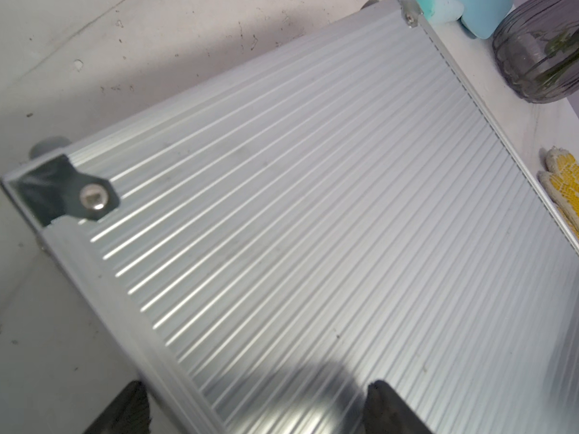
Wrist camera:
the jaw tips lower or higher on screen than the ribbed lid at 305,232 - lower
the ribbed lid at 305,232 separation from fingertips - 4.9 centimetres
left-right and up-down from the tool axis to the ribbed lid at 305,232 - right: 1.4 centimetres, up: 3.7 centimetres
